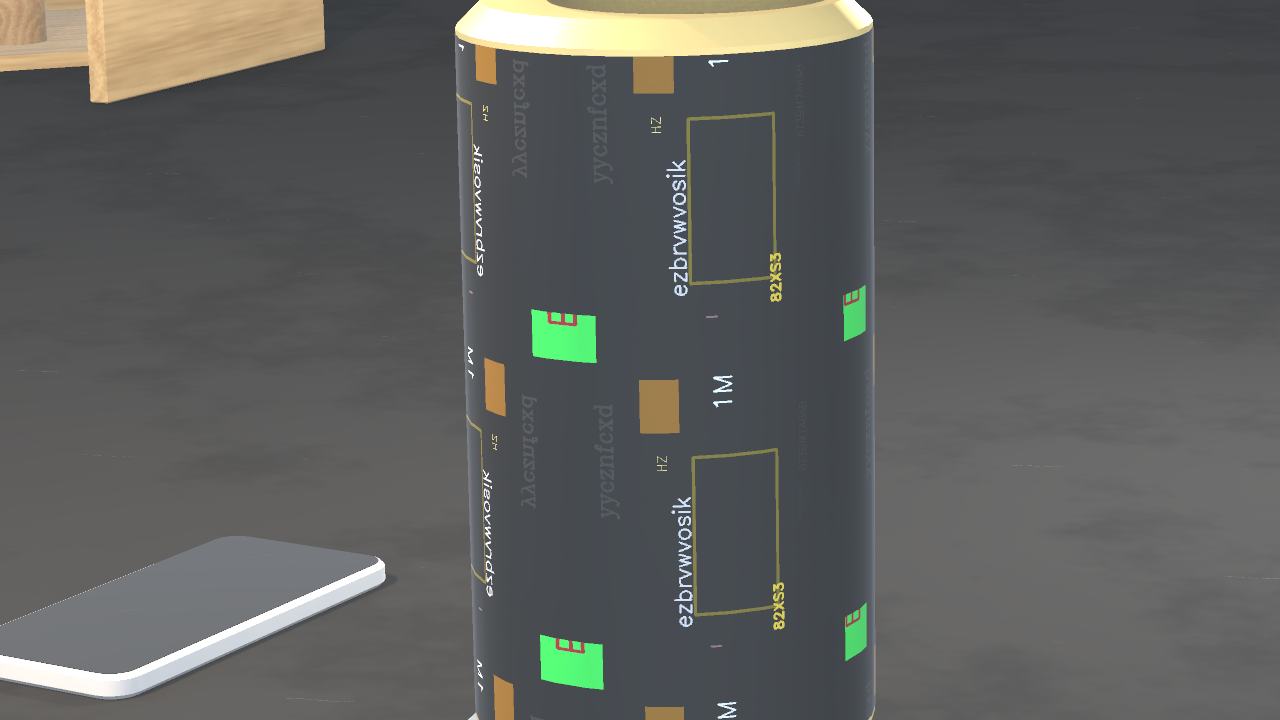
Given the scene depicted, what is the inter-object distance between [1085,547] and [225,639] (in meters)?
0.31

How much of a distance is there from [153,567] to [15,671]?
0.10 m

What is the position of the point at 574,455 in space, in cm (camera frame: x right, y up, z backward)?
(-1.0, -1.5, -51.6)

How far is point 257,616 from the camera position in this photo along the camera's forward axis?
3.565 feet

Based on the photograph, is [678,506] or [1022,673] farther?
[1022,673]

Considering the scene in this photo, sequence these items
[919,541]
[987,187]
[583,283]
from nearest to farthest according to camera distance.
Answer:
1. [583,283]
2. [919,541]
3. [987,187]

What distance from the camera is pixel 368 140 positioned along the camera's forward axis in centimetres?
208.5

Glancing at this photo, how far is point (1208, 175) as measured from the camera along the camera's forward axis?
1.91 m

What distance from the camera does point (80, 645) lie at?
3.475 ft

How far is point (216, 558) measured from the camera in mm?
1152

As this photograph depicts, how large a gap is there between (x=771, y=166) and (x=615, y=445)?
0.05 meters

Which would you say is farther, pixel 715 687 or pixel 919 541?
pixel 919 541

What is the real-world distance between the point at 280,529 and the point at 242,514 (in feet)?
0.09

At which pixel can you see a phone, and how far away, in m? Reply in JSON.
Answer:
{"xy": [179, 615], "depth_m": 1.088}

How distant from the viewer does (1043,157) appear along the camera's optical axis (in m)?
1.98

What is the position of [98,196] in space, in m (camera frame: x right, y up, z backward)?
(-0.308, 0.093, -1.906)

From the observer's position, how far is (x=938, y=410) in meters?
1.38

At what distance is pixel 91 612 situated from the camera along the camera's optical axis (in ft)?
3.59
